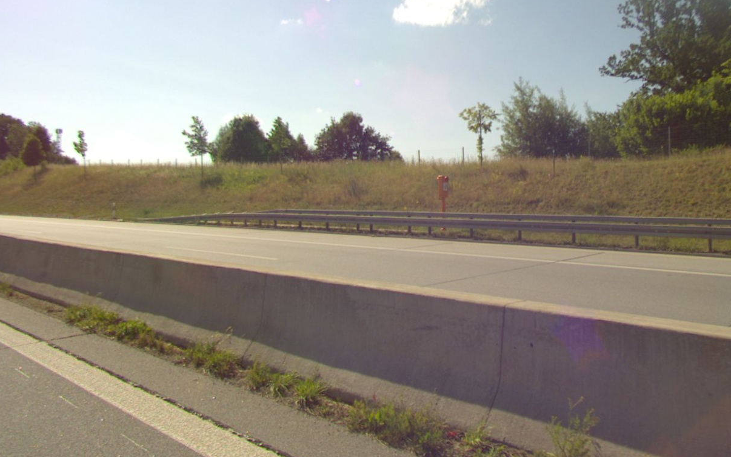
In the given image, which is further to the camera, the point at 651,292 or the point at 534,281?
the point at 534,281

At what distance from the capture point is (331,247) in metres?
19.0

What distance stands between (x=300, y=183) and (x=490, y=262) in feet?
78.6

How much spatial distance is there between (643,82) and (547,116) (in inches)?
541

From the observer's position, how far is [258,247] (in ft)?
64.9

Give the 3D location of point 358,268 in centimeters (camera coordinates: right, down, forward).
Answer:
(-13, 85, 1340)

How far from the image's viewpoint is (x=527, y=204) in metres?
23.7

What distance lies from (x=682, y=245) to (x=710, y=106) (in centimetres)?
2967

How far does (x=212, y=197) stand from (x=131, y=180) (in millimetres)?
19370

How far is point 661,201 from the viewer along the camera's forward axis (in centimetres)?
1970

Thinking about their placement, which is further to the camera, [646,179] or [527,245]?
[646,179]

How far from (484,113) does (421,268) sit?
59.2 feet

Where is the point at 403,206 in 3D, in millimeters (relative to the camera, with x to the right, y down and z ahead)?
(1846, -995, 28576)

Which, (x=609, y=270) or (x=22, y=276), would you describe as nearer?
(x=22, y=276)

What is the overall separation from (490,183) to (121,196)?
3829 cm

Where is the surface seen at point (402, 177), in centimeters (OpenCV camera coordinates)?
(201, -267, 3222)

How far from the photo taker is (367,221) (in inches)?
973

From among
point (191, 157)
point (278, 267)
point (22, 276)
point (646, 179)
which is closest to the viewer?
point (22, 276)

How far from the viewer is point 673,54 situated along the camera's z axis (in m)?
52.9

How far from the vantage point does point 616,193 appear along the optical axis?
2138 cm

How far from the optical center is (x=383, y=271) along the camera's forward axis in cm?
1283

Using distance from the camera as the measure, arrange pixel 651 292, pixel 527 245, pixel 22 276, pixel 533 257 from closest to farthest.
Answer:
pixel 651 292 → pixel 22 276 → pixel 533 257 → pixel 527 245

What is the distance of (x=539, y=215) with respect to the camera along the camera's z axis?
74.1ft
